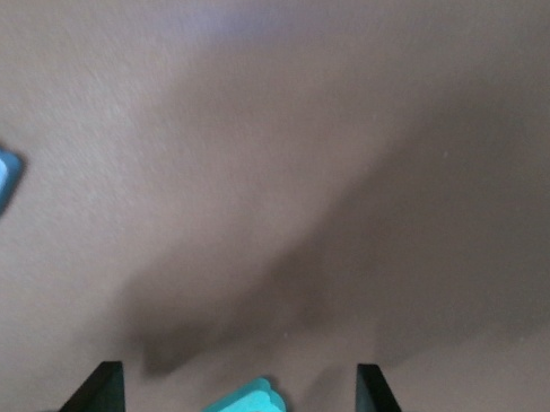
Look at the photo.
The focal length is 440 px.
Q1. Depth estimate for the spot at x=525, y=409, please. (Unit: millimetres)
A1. 175 mm

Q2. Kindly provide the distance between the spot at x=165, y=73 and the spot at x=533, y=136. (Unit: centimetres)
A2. 12.6 cm

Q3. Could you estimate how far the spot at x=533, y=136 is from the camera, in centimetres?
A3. 15.1 cm

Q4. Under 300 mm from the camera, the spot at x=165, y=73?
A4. yes

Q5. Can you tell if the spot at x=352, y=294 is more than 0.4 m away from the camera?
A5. no

